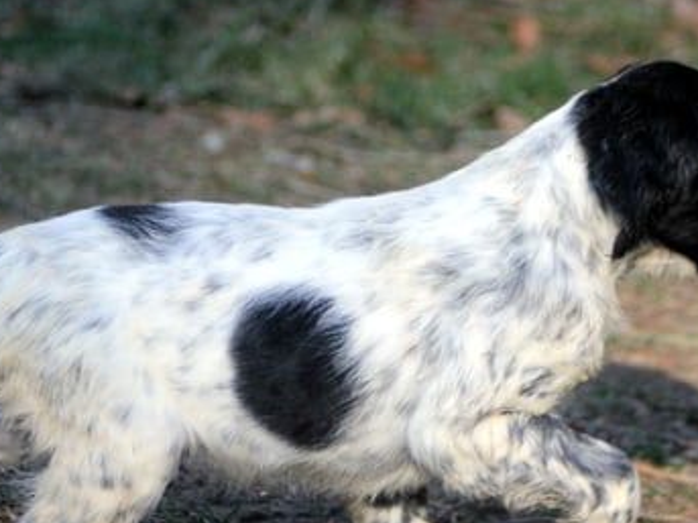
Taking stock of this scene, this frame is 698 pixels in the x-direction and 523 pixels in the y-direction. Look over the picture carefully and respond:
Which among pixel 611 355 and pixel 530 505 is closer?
pixel 530 505

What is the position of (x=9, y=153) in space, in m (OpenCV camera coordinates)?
(-1.41, -0.45, 7.97)

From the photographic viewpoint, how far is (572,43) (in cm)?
1026

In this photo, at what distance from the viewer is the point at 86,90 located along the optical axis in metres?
9.02

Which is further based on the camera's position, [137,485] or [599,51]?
[599,51]

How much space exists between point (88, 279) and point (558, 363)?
1138mm

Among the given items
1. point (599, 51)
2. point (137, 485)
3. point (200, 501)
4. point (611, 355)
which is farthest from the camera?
point (599, 51)

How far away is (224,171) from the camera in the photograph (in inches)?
320

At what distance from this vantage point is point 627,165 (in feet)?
15.5

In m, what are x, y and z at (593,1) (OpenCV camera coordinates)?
(1.37, -1.46, 11.00)

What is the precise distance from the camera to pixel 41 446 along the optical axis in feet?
15.1

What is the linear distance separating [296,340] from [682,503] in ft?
5.88

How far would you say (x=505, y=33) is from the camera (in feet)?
34.1

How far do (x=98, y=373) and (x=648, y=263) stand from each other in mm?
1442

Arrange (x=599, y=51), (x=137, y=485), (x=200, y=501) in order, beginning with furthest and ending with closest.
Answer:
(x=599, y=51) > (x=200, y=501) > (x=137, y=485)

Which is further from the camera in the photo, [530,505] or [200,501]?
[200,501]

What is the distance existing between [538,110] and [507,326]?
4797 mm

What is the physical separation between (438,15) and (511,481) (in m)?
6.28

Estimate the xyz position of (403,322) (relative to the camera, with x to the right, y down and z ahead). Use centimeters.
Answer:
(13, 15, 459)

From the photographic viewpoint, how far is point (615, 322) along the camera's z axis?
4.83 metres

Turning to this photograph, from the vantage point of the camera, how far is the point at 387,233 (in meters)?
4.73

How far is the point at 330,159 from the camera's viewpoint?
8555mm

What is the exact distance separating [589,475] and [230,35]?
5.56 metres
